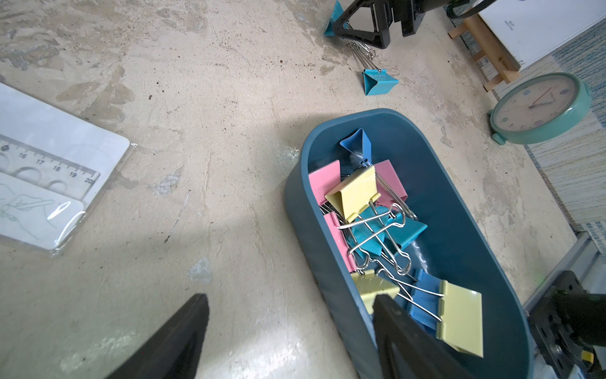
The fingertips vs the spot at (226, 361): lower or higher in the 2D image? The fingertips are higher in the 2D image.
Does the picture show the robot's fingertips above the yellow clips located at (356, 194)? No.
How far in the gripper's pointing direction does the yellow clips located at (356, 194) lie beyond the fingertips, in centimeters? Looks like 10.8 cm.
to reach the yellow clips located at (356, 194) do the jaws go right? yes
